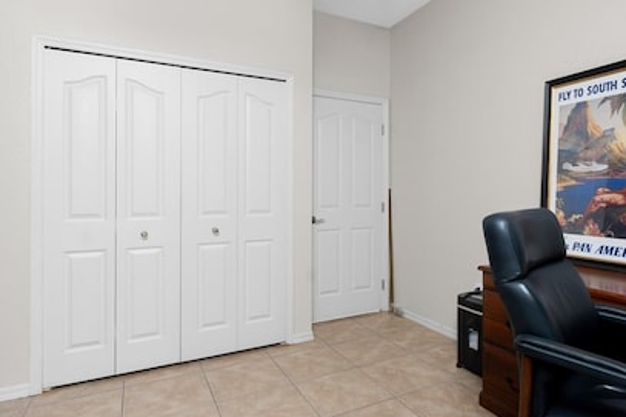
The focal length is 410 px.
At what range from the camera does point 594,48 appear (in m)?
2.11

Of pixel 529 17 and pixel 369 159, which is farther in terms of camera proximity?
pixel 369 159

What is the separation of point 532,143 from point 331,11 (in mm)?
2258

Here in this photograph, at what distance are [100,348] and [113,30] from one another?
82.1 inches

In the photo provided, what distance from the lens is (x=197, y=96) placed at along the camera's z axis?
3018mm

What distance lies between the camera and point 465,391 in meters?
2.42

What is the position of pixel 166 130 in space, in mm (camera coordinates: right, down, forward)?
(-995, -555, 2946)

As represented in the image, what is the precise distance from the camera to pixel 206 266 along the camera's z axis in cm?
310

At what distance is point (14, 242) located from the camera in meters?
2.66

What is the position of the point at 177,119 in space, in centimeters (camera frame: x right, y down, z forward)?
(-93, -64, 297)

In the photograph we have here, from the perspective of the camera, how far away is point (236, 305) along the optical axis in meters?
3.20

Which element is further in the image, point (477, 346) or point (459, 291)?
point (459, 291)

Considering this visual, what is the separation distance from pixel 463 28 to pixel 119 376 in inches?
140

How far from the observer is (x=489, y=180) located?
2.85 meters

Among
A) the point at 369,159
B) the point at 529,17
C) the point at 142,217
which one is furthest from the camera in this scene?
the point at 369,159

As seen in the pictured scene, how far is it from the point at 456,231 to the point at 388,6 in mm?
2108

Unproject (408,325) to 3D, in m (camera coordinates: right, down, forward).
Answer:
(0.89, 1.06, 3.66)

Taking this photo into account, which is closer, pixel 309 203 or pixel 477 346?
pixel 477 346

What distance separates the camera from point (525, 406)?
125 cm

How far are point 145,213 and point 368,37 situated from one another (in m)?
2.63

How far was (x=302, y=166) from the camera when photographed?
3322 mm

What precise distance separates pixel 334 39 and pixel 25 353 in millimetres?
3332

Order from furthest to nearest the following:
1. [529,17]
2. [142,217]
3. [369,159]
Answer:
[369,159] → [142,217] → [529,17]
